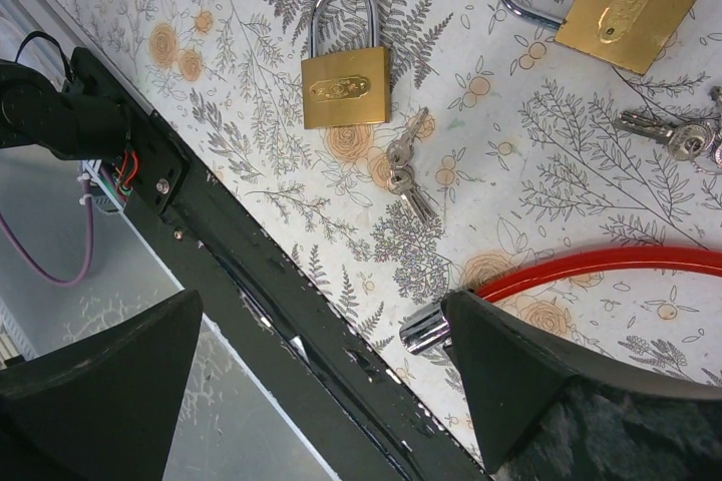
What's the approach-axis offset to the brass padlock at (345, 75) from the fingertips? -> 8.0 inches.
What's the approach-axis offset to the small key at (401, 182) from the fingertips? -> 5.9 inches.
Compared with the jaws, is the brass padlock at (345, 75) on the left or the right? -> Right.
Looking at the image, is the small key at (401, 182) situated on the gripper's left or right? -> Right.
